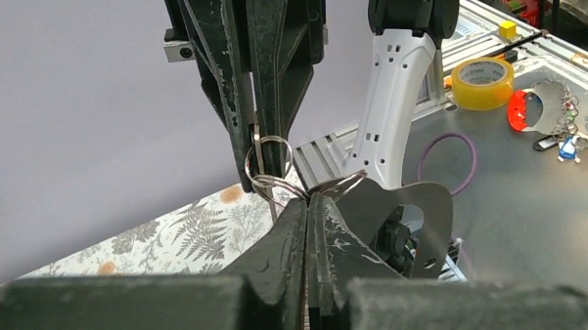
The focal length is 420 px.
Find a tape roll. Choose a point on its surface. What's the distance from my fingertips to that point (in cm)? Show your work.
Where the fingertips would meet: pixel (312, 205), depth ≈ 14.9 cm
Tape roll: pixel (482, 75), depth ≈ 77.8 cm
Forward = object depth - fingertip depth = 77.8 - 14.9 = 62.9 cm
Right of the fingertips ≈ 30.6 cm
Down from the fingertips ≈ -16.2 cm
Total distance = √(forward² + right² + down²) = √(62.9² + 30.6² + (-16.2)²) = 71.8 cm
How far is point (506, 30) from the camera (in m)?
0.901
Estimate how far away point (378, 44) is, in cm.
47.3
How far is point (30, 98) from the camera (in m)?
0.594
